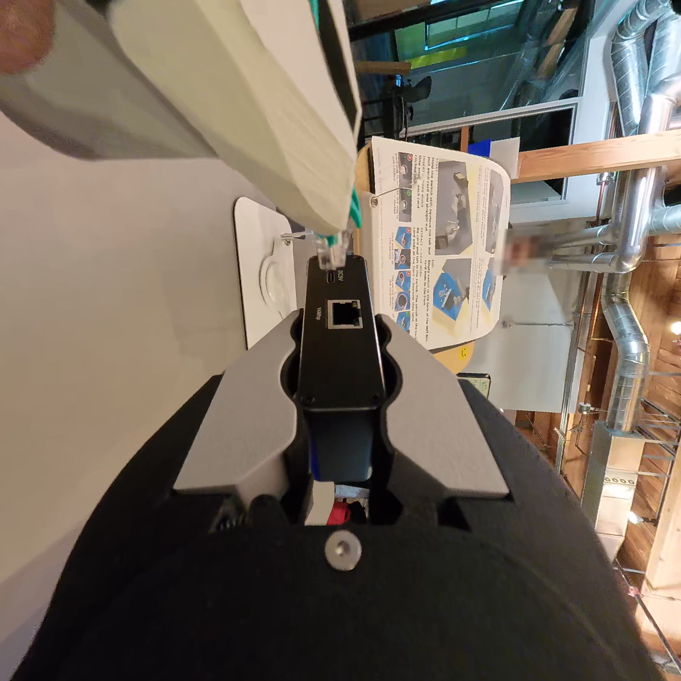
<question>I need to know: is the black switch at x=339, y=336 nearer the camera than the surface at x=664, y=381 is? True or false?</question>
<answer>true</answer>
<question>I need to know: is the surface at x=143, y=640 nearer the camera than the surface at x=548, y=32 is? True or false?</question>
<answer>true</answer>
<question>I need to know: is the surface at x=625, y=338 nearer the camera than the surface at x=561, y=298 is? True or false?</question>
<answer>true</answer>
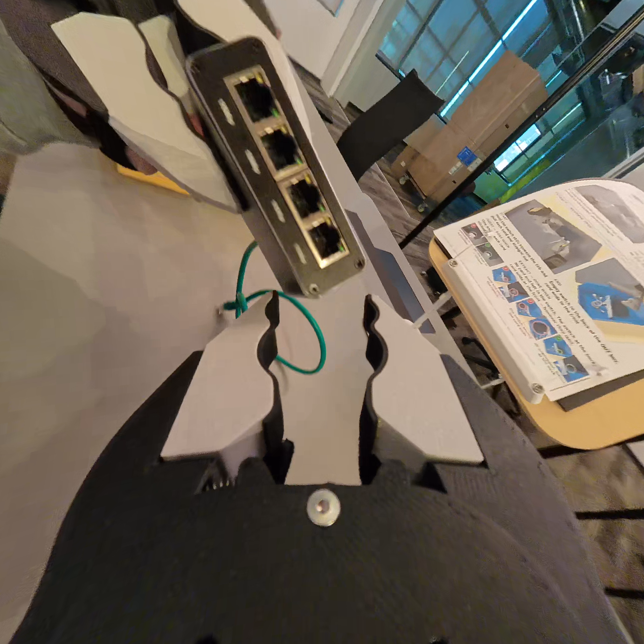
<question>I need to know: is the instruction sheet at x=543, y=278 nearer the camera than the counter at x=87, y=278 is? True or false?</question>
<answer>false</answer>
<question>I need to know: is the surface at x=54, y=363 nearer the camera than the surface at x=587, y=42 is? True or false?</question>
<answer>true</answer>
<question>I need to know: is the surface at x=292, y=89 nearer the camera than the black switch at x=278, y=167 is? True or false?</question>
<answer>false</answer>
